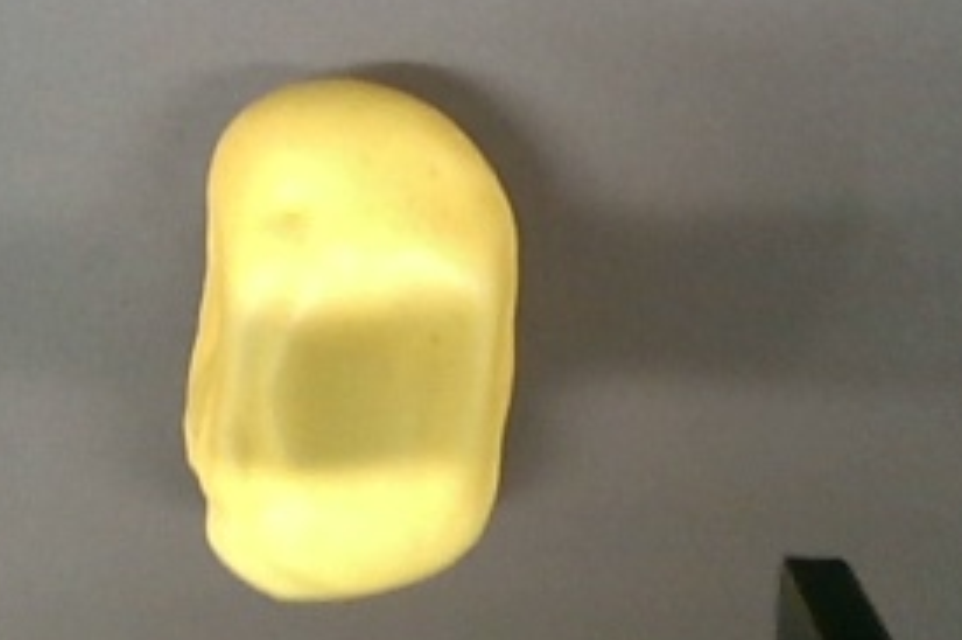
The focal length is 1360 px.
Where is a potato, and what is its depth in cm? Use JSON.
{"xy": [355, 340], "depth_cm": 21.9}
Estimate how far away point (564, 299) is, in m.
0.257
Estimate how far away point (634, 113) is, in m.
0.247
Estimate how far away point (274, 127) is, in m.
0.218
